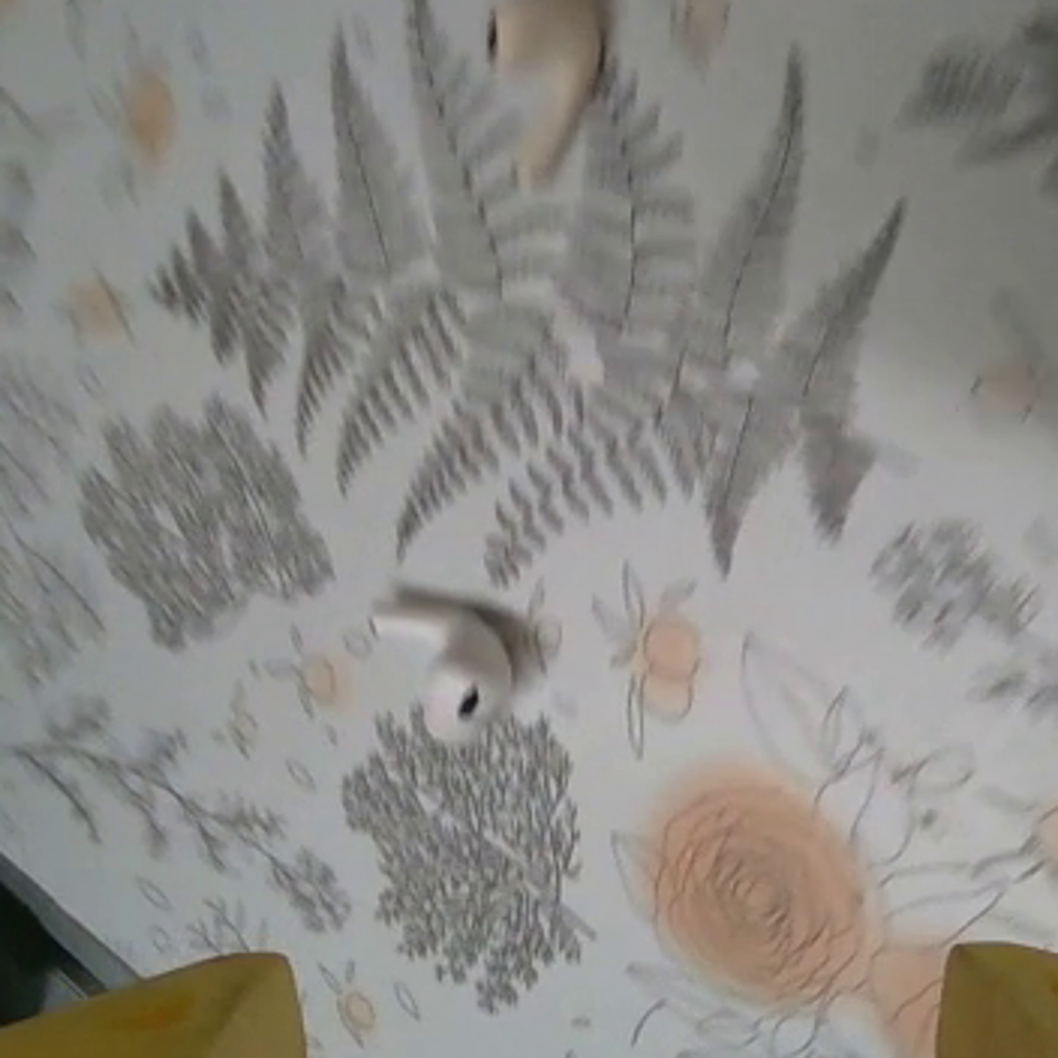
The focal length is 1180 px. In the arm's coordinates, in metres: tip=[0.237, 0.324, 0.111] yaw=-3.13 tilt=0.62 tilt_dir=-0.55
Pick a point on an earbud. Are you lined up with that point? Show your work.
Earbud: pixel (548, 28)
Where the gripper would land if lowered straight down: (946, 723)
Offset right in the image ~ -0.066 m
Offset up in the image ~ 0.109 m
Image right, in the arm's axes = (cos(yaw), sin(yaw)) = (cos(-3.13), sin(-3.13)) = (-1.000, -0.012)
Image up, in the arm's axes = (-sin(yaw), cos(yaw)) = (0.012, -1.000)
Move = offset right * image right + offset up * image up = -0.066 * (-1.000, -0.012) + 0.109 * (0.012, -1.000) = (0.067, -0.108) m
New position = tip + move = (0.237, 0.324) + (0.067, -0.108) = (0.304, 0.216) m
Distance to move = sqrt(0.067**2 + (-0.108)**2) = 0.127 m
Lined up (within 0.02 m)? 0.127 >= 0.02, so no
